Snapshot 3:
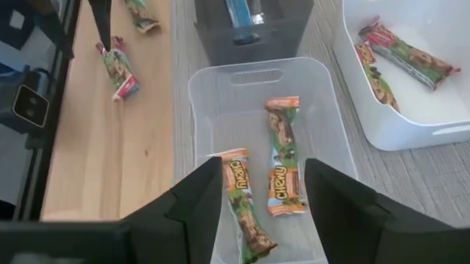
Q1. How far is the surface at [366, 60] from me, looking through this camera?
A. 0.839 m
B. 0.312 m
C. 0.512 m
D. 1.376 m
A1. B

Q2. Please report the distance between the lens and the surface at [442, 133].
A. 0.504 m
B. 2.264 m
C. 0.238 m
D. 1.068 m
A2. C

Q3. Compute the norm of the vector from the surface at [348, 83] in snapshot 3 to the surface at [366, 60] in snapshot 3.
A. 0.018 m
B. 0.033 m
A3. B

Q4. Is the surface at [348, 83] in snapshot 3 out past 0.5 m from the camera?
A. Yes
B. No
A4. B

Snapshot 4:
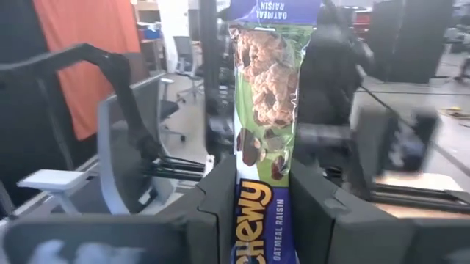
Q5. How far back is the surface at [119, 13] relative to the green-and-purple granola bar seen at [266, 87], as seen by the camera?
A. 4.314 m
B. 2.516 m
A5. B

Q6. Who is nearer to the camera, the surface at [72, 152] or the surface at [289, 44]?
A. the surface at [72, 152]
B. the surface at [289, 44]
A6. B

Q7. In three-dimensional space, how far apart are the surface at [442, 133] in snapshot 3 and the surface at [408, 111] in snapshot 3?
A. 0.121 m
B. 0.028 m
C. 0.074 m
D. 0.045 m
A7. C

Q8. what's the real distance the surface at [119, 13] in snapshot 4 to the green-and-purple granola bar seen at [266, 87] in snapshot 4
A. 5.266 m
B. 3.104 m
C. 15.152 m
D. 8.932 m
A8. B

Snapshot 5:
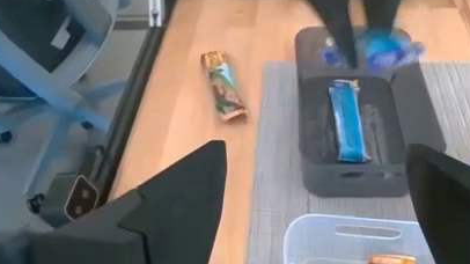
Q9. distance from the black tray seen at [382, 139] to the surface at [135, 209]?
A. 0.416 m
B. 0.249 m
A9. A

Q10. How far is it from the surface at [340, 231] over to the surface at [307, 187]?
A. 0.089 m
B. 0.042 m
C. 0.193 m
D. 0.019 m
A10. A

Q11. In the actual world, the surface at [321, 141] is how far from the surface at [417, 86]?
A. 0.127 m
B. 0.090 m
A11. A

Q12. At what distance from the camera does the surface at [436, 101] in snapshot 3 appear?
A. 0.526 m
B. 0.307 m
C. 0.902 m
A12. B

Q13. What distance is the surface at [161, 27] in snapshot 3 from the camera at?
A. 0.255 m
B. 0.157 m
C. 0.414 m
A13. C

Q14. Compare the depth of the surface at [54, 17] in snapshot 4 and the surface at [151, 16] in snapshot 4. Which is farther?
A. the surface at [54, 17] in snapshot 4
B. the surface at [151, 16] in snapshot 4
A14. B

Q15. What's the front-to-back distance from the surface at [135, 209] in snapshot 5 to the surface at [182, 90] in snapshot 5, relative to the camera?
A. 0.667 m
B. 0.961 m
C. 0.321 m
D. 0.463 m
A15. D

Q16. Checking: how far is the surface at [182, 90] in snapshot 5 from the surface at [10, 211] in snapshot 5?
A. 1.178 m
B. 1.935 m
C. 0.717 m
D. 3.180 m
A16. A

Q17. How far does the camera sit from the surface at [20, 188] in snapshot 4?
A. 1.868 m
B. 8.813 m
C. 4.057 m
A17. A

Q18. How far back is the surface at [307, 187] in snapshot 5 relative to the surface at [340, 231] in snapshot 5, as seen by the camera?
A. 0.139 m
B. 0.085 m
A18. B

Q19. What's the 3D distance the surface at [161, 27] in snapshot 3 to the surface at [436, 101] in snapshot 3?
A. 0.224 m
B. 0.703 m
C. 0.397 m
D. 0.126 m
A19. C

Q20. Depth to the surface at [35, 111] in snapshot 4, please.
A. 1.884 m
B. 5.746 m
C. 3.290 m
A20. A

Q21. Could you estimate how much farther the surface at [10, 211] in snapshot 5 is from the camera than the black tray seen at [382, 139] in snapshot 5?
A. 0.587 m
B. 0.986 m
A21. B

